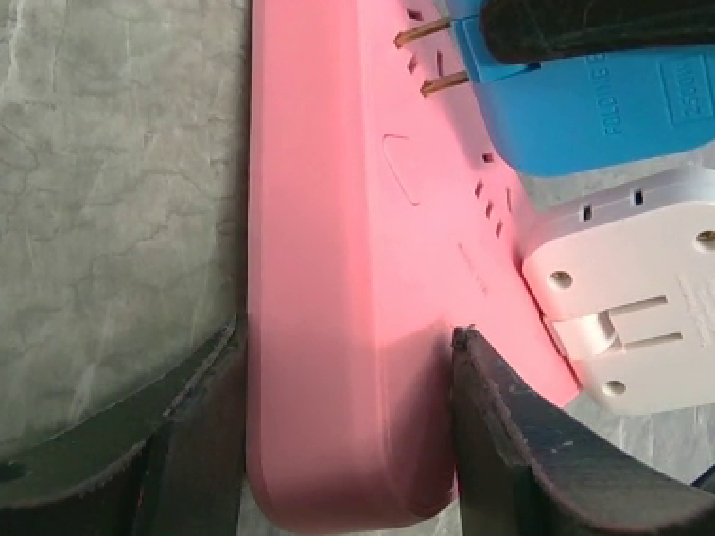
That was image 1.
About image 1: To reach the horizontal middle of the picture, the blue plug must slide left.
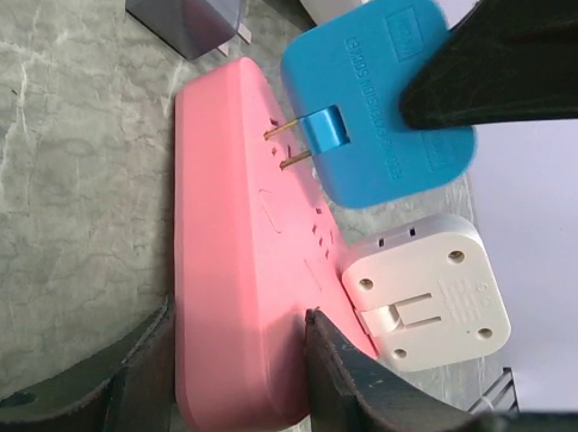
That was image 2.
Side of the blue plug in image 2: right.
